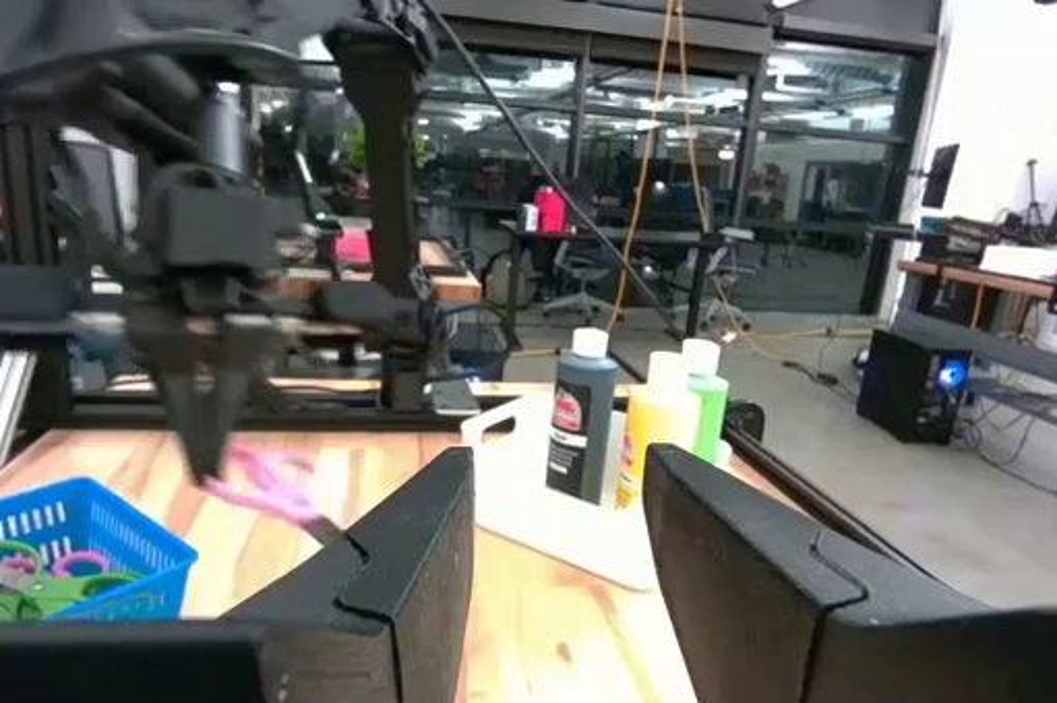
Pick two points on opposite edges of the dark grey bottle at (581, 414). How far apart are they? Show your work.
True size ≈ 4.5 cm
Edge pixels: (554, 411), (609, 418)
Size in the image = √((609 - 554)² + (418 - 411)²) = 55 px
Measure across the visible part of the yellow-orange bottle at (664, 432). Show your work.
True size ≈ 4.6 cm
Edge pixels: (625, 427), (693, 436)
Size in the image = √((693 - 625)² + (436 - 427)²) = 69 px
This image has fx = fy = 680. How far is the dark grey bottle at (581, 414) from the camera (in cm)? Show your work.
Distance from the camera = focal length × true size / size in the image = 680 × 4.5 / 55 = 55.6 cm
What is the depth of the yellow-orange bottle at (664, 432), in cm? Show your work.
Distance from the camera = focal length × true size / size in the image = 680 × 4.6 / 69 = 45.3 cm
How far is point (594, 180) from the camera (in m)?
4.631
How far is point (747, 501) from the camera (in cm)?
8.3
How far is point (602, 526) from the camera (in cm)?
48.1
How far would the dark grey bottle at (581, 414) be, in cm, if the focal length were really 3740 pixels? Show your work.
Distance from the camera = focal length × true size / size in the image = 3740 × 4.5 / 55 = 306.0 cm
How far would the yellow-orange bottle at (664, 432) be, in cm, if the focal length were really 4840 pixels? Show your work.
Distance from the camera = focal length × true size / size in the image = 4840 × 4.6 / 69 = 322.7 cm
